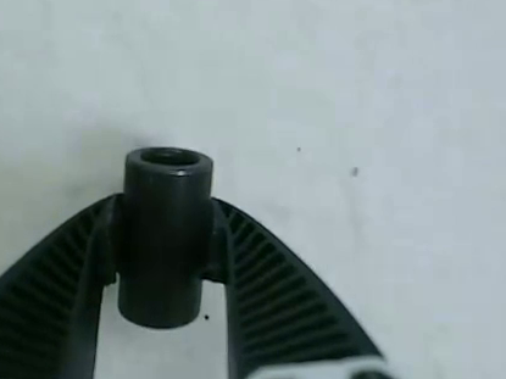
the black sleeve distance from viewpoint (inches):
5
